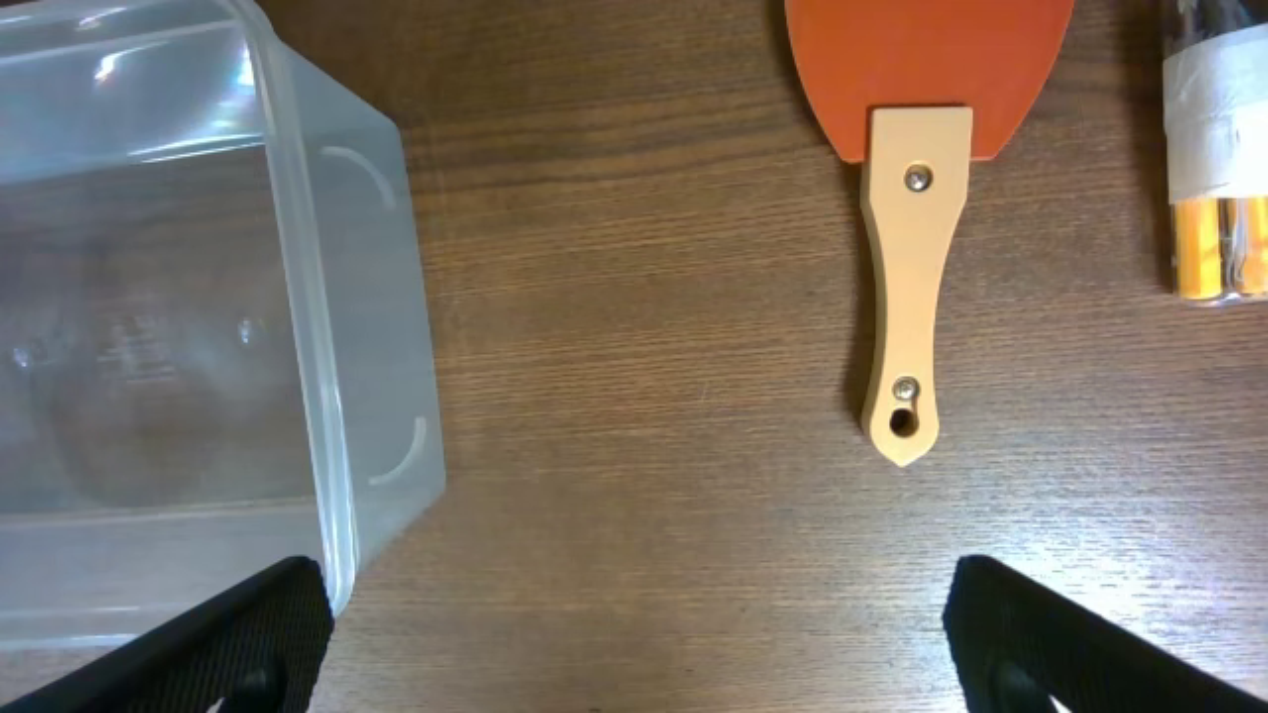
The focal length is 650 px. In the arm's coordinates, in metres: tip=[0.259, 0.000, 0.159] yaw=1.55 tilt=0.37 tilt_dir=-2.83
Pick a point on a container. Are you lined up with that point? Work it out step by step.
Container: at (222, 416)
Going straight down, the gripper lands at: (682, 407)
Gap right in the image ≈ -0.212 m
Gap up in the image ≈ -0.011 m
Image right, in the arm's axes = (cos(yaw), sin(yaw)) = (cos(1.55), sin(1.55)) = (0.021, 1.000)
Image up, in the arm's axes = (-sin(yaw), cos(yaw)) = (-1.000, 0.021)
Move = gap right × image right + gap up × image up = -0.212 × (0.021, 1.000) + (-0.011) × (-1.000, 0.021) = (0.007, -0.212) m
Goal = tip + move = (0.259, 0.000) + (0.007, -0.212) = (0.266, -0.212) m
Distance to move = √(0.007² + (-0.212)²) = 0.212 m
Lined up (within 0.02 m)? 0.212 ≥ 0.02, so no
